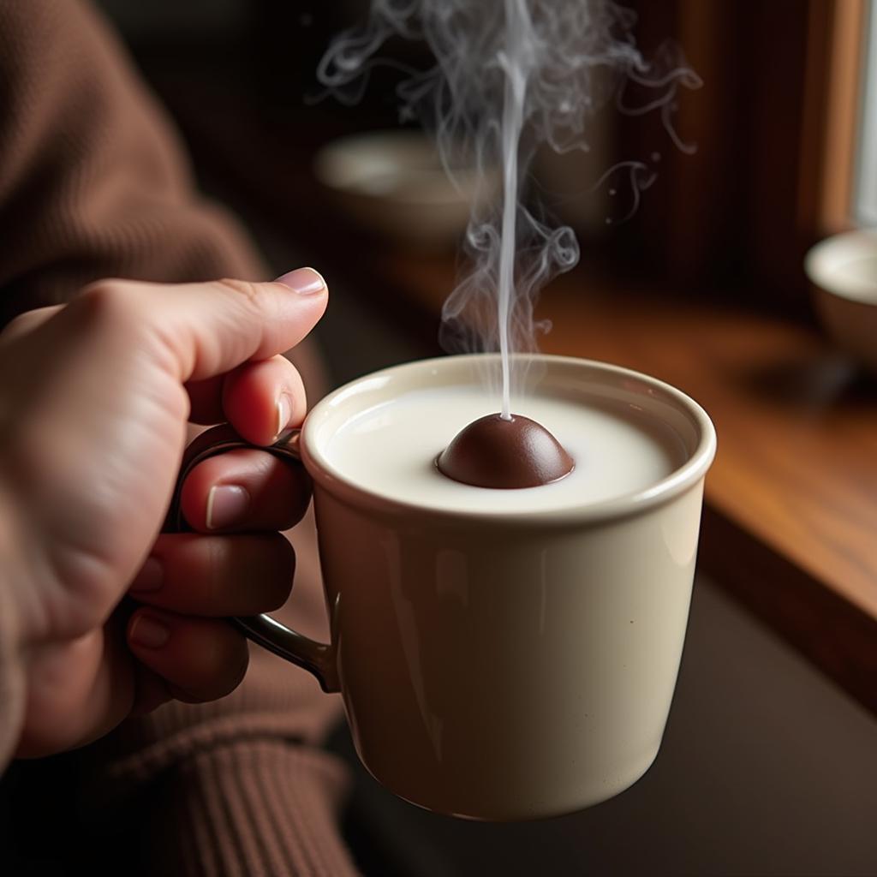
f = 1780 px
**To grasp the mug handle @ (257, 623), what opening width is needed in millimeters?**
35 millimeters

**To grasp the cream ceramic mug @ (499, 611), what opening width is needed in millimeters?**
98 millimeters

**how long is the round chocolate dome @ (504, 454) actually, not in the image
I need it in millimeters.**
27 millimeters

**I want to know how far the mug handle @ (257, 623) is from the camera. I need it in millimeters.**
412 millimeters

